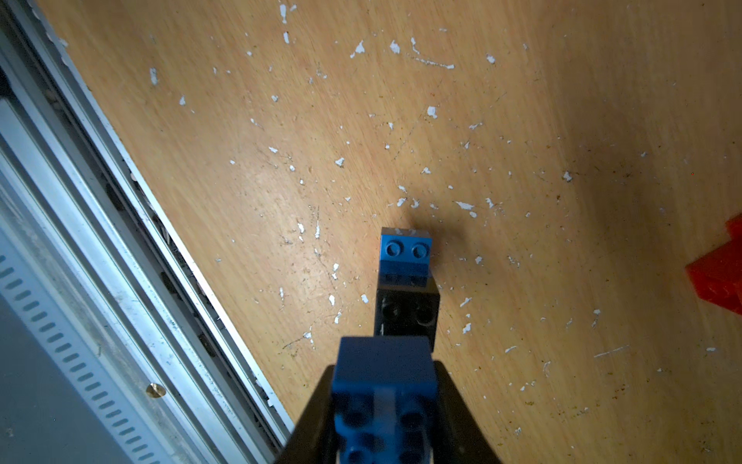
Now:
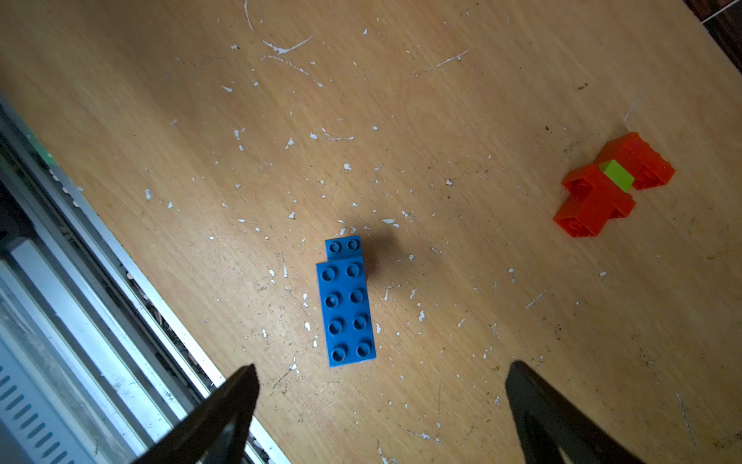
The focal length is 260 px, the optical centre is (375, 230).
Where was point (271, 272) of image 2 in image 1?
[301, 226]
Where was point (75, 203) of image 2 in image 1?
[64, 61]
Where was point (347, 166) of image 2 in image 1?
[431, 111]
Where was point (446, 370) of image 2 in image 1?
[473, 388]
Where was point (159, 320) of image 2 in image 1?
[166, 238]
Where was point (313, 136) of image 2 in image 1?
[395, 47]
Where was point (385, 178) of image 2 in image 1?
[481, 145]
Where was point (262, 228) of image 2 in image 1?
[298, 167]
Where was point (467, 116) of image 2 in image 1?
[640, 78]
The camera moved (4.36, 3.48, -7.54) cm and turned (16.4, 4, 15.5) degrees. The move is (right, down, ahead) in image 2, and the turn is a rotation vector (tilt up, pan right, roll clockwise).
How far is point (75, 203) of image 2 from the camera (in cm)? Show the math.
Same point in image 1: (64, 61)
Lens distortion: small, but non-square pixels can throw off triangulation
Depth by eye ≈ 27.5 cm
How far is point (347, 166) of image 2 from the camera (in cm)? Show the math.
Same point in image 1: (431, 111)
Lens distortion: small, but non-square pixels can throw off triangulation
Depth by eye ≈ 29.0 cm
